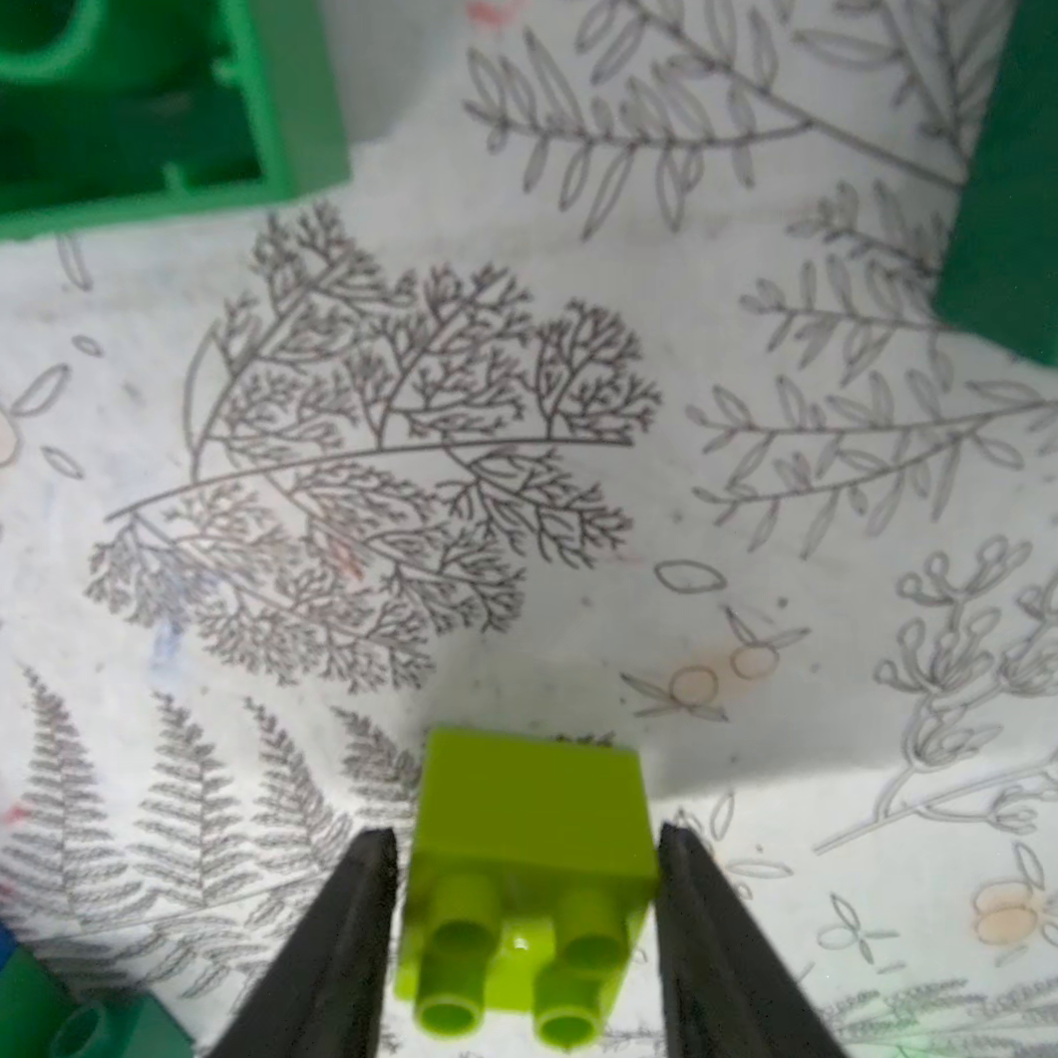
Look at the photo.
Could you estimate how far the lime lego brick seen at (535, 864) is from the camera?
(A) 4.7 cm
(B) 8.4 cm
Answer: B
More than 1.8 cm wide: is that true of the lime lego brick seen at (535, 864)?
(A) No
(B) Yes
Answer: B
